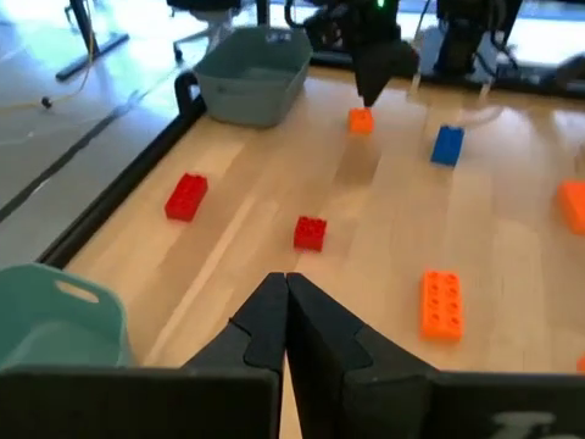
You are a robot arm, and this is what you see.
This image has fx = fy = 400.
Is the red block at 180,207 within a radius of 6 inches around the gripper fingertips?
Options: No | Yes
No
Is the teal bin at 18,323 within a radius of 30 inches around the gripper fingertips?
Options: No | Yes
Yes
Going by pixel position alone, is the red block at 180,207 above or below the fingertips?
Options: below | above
above
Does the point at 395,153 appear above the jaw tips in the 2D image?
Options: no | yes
yes
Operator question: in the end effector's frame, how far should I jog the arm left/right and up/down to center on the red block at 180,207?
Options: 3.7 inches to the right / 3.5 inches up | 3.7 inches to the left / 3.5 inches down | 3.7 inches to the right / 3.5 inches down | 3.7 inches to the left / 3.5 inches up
3.7 inches to the left / 3.5 inches down
